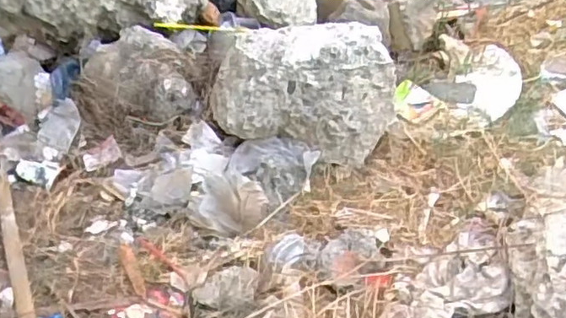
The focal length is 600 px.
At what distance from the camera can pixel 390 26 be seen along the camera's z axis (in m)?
1.24

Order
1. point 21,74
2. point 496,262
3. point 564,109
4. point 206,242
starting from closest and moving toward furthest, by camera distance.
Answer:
point 496,262, point 206,242, point 564,109, point 21,74

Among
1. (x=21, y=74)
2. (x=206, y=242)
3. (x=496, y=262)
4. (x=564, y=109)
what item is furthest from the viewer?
(x=21, y=74)

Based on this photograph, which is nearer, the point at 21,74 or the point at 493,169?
the point at 493,169

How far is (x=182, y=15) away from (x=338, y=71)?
1.445 ft

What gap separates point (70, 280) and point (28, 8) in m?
0.61

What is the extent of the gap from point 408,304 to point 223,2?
860 mm

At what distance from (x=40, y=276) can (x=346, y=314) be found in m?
0.49

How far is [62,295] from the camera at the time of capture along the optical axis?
0.94m

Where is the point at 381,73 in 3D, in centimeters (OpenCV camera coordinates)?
(16.6, -14.3, 101.4)

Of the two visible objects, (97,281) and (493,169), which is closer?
(97,281)

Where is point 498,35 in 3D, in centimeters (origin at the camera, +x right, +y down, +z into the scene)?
(47.2, -26.9, 132.0)

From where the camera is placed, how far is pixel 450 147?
1.11 metres

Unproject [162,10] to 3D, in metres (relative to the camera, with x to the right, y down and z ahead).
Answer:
(-0.253, -0.311, 1.268)

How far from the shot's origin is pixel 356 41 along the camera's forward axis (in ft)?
3.34

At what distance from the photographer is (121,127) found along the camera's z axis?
120.6 cm

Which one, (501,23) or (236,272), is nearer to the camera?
(236,272)

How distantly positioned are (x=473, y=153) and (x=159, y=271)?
0.59 metres

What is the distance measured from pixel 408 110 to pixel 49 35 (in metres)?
0.77

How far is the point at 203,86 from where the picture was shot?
1.22 metres

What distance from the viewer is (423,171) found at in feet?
3.55

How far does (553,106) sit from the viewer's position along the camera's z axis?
3.825 feet

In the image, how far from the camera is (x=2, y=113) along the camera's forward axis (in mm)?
1262
